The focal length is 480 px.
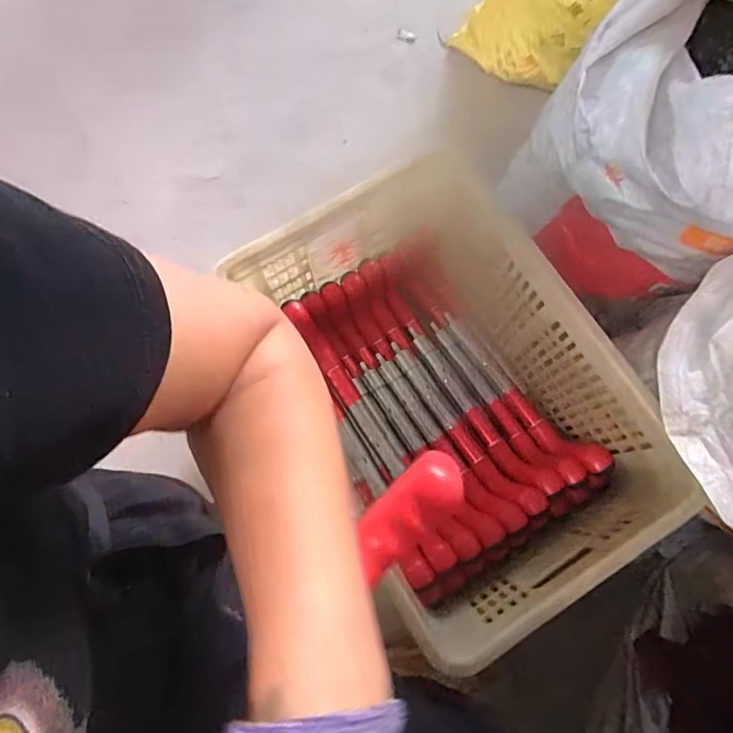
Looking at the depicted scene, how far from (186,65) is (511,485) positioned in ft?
3.192

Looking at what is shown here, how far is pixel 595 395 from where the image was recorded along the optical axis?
0.615m

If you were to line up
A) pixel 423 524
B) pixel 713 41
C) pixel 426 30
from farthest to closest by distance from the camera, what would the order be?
pixel 426 30, pixel 713 41, pixel 423 524

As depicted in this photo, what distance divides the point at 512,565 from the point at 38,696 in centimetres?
57.8

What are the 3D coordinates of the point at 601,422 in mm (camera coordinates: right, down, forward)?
(313, 75, 646)

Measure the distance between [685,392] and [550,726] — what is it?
528 mm

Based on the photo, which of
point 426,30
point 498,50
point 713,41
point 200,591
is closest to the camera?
point 200,591

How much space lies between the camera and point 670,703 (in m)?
0.659

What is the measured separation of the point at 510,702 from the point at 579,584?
1.238 ft

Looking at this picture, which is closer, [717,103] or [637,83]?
[717,103]

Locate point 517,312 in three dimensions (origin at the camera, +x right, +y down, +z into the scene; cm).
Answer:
(21.3, -7.7, 68.4)

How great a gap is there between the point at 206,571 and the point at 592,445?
1.777 feet

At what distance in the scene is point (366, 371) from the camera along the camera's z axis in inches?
29.83

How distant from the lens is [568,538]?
0.619 metres

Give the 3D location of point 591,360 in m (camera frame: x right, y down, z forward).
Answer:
(0.271, -0.007, 0.584)

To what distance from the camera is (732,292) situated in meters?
0.499

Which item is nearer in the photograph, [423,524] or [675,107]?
[423,524]

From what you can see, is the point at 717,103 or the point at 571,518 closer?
the point at 717,103

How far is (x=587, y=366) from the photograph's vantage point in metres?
0.598

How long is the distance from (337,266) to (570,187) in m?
0.335

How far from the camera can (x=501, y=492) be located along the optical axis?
2.203 ft

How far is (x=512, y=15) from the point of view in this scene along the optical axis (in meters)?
0.874

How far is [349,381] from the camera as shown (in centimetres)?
74.5
